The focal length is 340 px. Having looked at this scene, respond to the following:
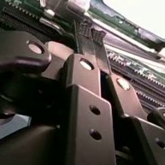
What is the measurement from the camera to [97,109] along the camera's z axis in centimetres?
10.2

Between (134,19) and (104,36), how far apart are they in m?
0.016

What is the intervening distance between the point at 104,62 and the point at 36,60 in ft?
0.121

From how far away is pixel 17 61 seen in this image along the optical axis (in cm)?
10.6

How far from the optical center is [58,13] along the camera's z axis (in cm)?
14.9

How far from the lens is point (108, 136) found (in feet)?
0.303

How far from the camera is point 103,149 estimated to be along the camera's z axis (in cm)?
8.5

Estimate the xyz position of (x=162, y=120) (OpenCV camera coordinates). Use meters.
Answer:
(0.029, 0.014, 0.126)

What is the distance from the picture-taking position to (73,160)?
0.076 metres

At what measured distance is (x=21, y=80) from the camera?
112 millimetres

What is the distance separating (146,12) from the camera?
14.5 centimetres

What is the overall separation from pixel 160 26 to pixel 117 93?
0.140 ft

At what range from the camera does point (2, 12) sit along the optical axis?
0.144 metres

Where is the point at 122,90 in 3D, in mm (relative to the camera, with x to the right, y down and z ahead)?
(15, 3, 131)

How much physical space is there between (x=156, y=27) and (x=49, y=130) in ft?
0.259

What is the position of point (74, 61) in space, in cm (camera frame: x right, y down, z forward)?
(-0.3, -0.8, 12.3)
